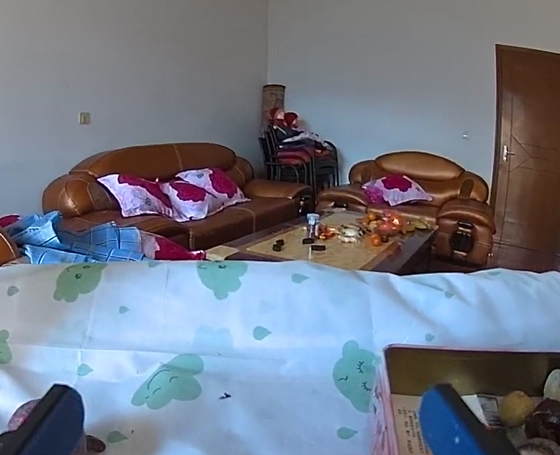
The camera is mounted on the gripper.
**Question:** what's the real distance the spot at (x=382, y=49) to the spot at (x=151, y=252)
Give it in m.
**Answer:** 3.664 m.

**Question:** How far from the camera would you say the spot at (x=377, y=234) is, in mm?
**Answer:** 1998 mm.

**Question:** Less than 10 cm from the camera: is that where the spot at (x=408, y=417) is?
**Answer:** No.

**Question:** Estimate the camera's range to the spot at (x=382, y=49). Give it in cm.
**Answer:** 405.5 cm.

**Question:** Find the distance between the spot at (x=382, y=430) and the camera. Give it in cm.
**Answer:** 19.6 cm.

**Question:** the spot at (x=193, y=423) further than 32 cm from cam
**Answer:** No.

